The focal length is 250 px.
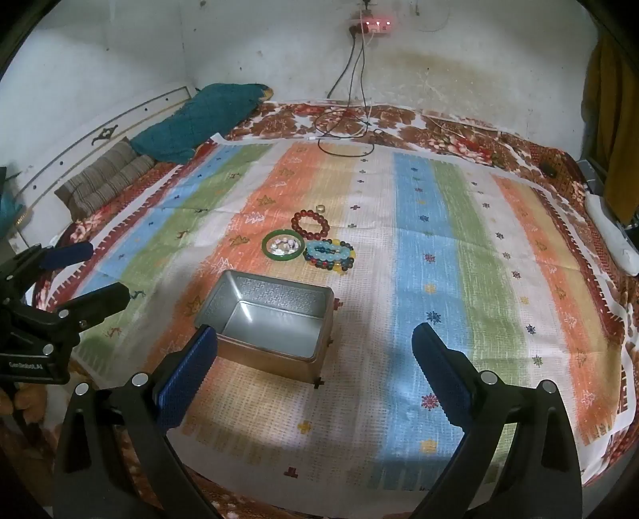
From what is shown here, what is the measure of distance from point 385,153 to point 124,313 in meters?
0.767

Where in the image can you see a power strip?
(371, 26)

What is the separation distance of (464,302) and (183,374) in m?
0.369

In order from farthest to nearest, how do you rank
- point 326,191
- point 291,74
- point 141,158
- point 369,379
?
point 291,74 → point 141,158 → point 326,191 → point 369,379

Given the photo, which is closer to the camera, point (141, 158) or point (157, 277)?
point (157, 277)

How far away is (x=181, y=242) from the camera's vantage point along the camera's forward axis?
429 millimetres

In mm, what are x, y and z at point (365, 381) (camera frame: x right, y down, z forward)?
(53, 135, 252)

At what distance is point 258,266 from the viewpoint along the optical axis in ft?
1.257

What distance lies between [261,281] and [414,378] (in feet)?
0.720

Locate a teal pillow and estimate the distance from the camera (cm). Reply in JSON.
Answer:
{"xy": [196, 119], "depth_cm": 76.2}

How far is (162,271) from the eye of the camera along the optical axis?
0.374 meters

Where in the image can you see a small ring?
(320, 208)

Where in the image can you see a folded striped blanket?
[104,179]

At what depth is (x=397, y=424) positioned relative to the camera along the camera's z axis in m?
0.212

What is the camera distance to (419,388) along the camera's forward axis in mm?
242

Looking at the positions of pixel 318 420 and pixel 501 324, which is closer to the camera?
pixel 318 420

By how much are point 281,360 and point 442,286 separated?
0.265 meters

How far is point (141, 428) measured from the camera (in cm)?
4.0

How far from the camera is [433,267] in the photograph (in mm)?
372

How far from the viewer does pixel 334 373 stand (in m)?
0.263

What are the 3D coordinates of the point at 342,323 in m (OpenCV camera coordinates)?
(0.031, 0.081, 0.311)
